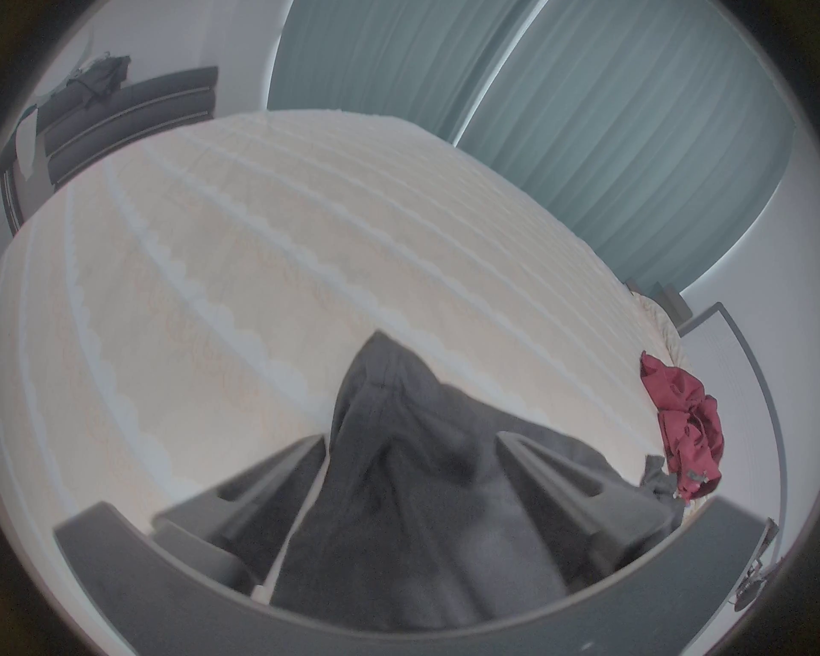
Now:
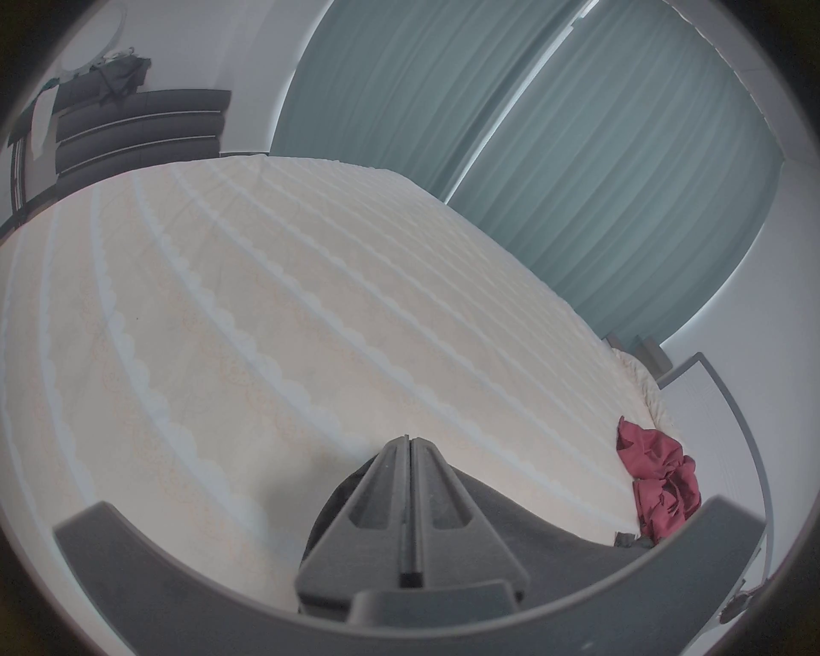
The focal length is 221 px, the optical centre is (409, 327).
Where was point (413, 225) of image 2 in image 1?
[424, 160]
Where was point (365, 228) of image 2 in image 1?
[379, 159]
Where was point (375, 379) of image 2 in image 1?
[407, 267]
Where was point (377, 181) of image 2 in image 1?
[382, 126]
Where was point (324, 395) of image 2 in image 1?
[361, 275]
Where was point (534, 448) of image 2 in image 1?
[564, 350]
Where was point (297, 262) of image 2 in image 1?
[320, 182]
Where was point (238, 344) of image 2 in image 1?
[273, 238]
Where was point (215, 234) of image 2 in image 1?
[238, 167]
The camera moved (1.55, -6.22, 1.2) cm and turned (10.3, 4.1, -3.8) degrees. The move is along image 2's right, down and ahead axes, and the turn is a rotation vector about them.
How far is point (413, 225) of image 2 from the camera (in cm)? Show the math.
Match in image 1: (424, 160)
Lens distortion: too large to triangulate
Depth ≈ 49.2 cm
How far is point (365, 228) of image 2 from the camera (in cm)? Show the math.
Match in image 1: (379, 159)
Lens distortion: too large to triangulate
Depth ≈ 36.5 cm
